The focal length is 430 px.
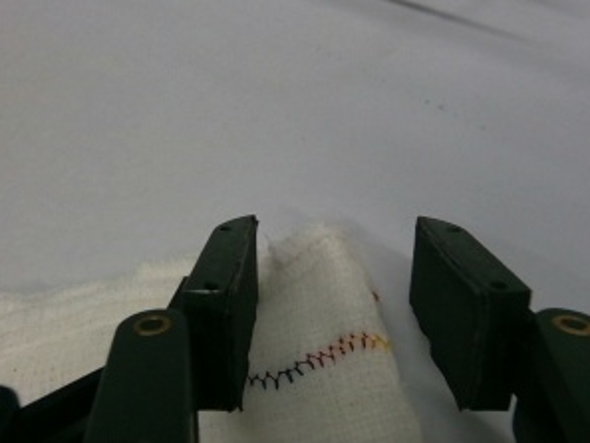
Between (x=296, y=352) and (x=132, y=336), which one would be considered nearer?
(x=132, y=336)

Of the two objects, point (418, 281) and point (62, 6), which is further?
point (62, 6)

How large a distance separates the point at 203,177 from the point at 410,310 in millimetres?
77

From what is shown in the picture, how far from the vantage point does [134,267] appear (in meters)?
0.13

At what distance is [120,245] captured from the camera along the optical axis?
0.13 metres

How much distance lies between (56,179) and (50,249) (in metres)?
0.03

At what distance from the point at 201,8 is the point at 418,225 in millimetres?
147

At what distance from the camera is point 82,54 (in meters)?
0.18

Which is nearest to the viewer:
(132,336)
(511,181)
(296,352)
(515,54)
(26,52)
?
(132,336)

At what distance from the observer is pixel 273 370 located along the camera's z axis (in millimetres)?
84

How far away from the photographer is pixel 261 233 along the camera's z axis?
0.13 metres

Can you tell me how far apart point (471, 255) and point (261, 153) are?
0.08m

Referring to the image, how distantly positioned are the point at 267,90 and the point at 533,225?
0.320 ft

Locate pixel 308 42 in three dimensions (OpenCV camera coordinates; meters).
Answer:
(0.005, -0.068, 0.165)

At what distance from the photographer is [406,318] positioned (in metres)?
0.10

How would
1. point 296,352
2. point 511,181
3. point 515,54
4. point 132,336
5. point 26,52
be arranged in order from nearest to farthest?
1. point 132,336
2. point 296,352
3. point 511,181
4. point 515,54
5. point 26,52

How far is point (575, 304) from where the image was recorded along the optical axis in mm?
106

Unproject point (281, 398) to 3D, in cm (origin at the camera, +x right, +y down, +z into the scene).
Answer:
(-0.3, 3.4, 8.2)

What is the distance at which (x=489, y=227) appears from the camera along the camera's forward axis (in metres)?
0.12

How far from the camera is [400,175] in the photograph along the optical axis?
0.13 meters

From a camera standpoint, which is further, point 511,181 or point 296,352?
point 511,181

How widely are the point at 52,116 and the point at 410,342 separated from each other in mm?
153

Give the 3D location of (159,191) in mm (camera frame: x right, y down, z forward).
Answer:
(-44, -10, 141)
